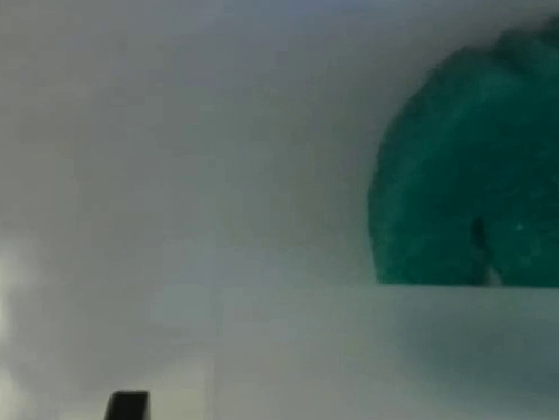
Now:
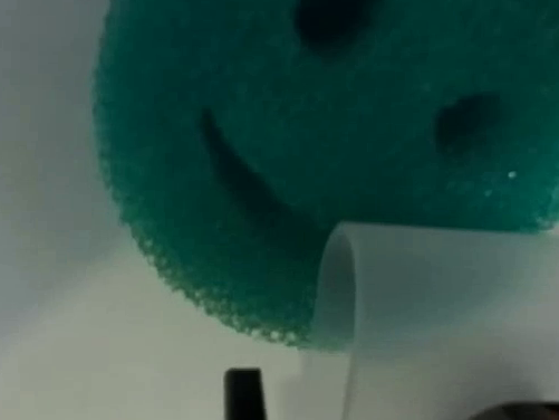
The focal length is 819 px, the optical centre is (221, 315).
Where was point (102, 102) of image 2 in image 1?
[403, 189]
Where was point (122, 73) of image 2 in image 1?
[429, 172]
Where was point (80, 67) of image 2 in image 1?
[359, 153]
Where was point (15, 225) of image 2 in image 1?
[256, 262]
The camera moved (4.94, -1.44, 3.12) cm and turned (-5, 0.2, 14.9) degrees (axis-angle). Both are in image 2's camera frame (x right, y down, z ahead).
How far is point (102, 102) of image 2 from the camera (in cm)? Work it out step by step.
Same point in image 1: (403, 189)
Lens distortion: small
Without the rotation = (403, 189) rotated by (5, -0.2, -14.9) degrees = (355, 72)
Disparity in x = 355 − 102 = 253 px
Pixels from centre = 355 − 221 = 134 px
Depth = (focal length × move right − pixels from centre × move ahead) ÷ disparity = (819 × 4.94 − 134 × 3.12) ÷ 253 = (4045.86 − 418.08) ÷ 253 = 3627.78 ÷ 253 = 14.3 cm
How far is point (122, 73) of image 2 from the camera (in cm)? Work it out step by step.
Same point in image 1: (429, 172)
Lens distortion: small
Without the rotation = (429, 172) rotated by (5, -0.2, -14.9) degrees = (377, 48)
Disparity in x = 377 − 122 = 255 px
Pixels from centre = 377 − 221 = 156 px
Depth = (focal length × move right − pixels from centre × move ahead) ÷ disparity = (819 × 4.94 − 156 × 3.12) ÷ 255 = (4045.86 − 486.72) ÷ 255 = 3559.14 ÷ 255 = 14.0 cm
